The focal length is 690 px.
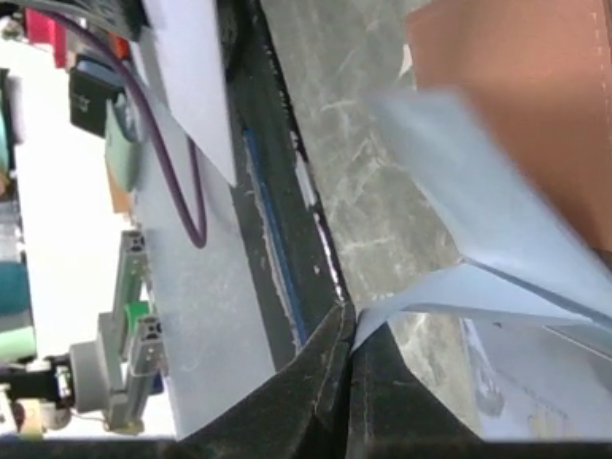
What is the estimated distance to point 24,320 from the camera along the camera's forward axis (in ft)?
9.104

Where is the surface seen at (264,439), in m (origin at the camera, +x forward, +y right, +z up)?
(0.078, -0.004, -0.024)

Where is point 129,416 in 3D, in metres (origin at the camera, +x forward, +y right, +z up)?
(1.101, -0.270, -0.291)

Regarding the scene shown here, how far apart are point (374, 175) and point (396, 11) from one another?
0.231 ft

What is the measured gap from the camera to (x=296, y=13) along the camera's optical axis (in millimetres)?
374

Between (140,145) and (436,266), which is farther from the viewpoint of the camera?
(140,145)

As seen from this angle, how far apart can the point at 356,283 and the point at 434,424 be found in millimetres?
251

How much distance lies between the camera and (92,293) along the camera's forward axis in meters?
2.788

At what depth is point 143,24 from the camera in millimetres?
196

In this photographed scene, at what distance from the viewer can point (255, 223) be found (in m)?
0.453

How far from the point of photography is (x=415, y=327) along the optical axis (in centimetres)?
28.1

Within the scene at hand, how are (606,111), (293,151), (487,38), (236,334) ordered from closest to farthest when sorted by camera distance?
(606,111), (487,38), (293,151), (236,334)

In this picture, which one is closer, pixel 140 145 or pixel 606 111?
pixel 606 111

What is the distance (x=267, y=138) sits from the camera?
1.410 ft

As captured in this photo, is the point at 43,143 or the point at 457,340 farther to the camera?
the point at 43,143

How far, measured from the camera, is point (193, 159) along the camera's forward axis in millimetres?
594

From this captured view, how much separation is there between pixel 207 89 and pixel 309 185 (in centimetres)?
19.7

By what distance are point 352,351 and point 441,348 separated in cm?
15.9

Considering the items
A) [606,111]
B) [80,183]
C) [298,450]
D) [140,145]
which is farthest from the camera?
[80,183]

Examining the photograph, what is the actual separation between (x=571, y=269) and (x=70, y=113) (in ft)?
2.941

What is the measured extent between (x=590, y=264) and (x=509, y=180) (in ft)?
0.082

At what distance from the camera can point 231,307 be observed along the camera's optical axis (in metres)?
0.536

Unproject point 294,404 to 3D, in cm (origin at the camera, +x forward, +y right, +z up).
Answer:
(9.1, -0.1, -2.3)
